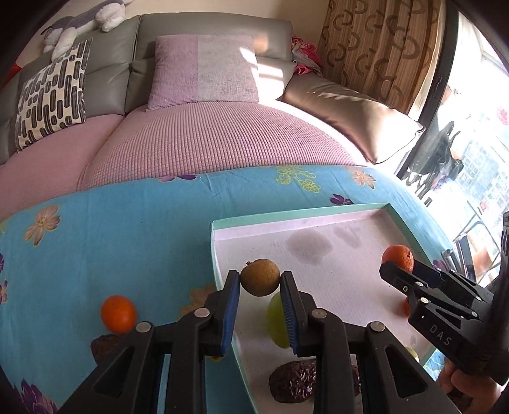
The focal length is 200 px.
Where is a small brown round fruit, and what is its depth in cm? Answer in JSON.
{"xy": [260, 277], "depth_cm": 11.4}
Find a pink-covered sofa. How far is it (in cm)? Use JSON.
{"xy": [206, 137], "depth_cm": 36.5}
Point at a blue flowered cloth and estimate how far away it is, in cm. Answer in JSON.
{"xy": [127, 229], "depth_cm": 19.7}
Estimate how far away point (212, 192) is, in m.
0.26
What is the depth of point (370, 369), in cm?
4.9
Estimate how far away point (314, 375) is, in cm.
11.1
